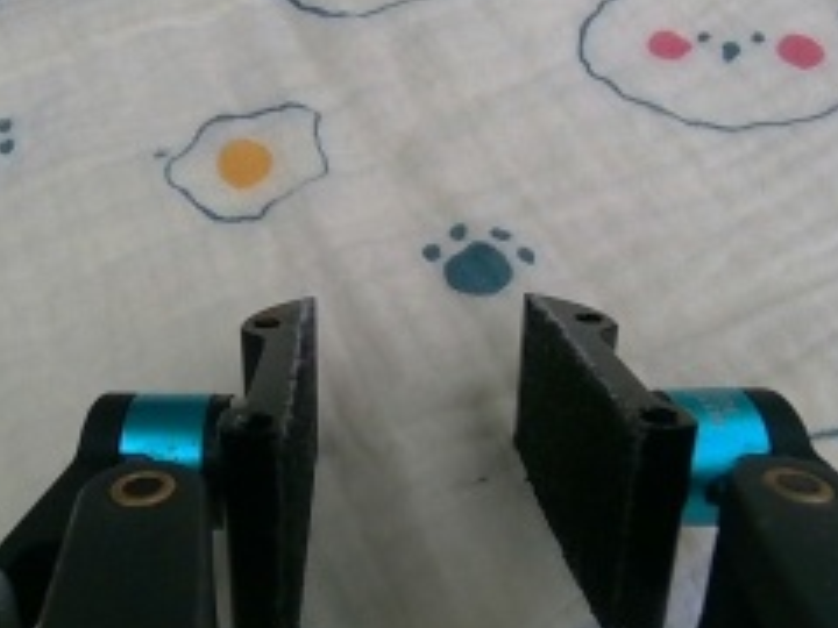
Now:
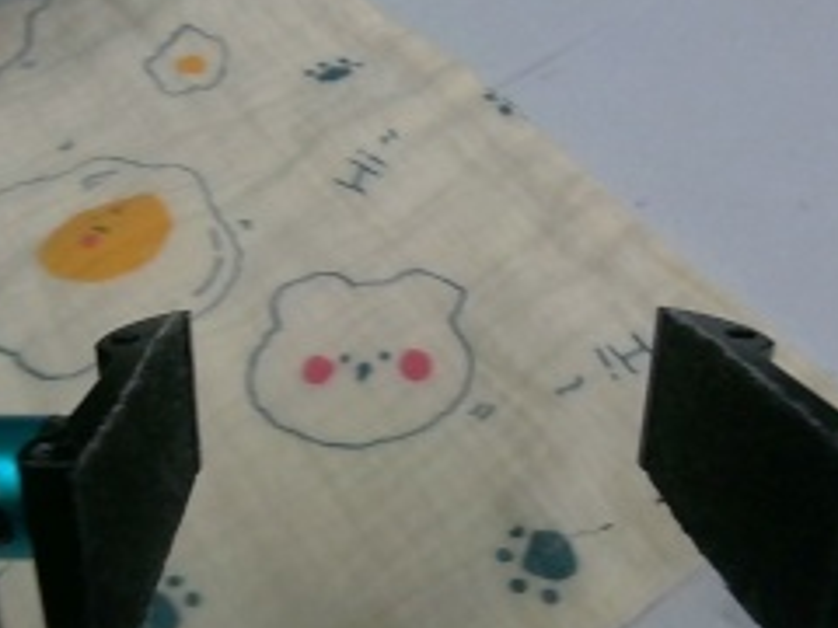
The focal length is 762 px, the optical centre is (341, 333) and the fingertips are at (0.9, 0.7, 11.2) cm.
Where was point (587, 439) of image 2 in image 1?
out of view
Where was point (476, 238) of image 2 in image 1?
out of view
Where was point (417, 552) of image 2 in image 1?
[818, 243]
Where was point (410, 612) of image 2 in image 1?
[825, 299]
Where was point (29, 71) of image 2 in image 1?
out of view
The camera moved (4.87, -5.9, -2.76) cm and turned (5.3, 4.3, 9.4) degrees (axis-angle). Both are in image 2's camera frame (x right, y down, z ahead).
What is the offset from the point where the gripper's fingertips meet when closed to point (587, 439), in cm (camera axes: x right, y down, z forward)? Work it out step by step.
In image 1: out of view, so can't triangulate
Estimated depth ~ 16.3 cm
Right of the camera = (x - centre x) * depth / focal length = (587 - 341) * 16.3 / 762 = 5.3 cm
Down from the camera = (y - centre y) * depth / focal length = (439 - 333) * 16.3 / 762 = 2.3 cm
From the fingertips = (right, down, depth) - fingertips = (5.3, 2.3, 16.3) - (0.9, 0.7, 11.2) = (4.4, 1.6, 5.1) cm
If I closed now, would that point be between the fingertips? no
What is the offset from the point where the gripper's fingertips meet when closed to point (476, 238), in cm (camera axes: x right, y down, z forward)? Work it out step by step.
In image 1: out of view, so can't triangulate
Estimated depth ~ 19.7 cm
Right of the camera = (x - centre x) * depth / focal length = (476 - 341) * 19.7 / 762 = 3.5 cm
Down from the camera = (y - centre y) * depth / focal length = (238 - 333) * 19.7 / 762 = -2.5 cm
From the fingertips = (right, down, depth) - fingertips = (3.5, -2.5, 19.7) - (0.9, 0.7, 11.2) = (2.6, -3.2, 8.5) cm
If I closed now, would that point be between the fingertips? no
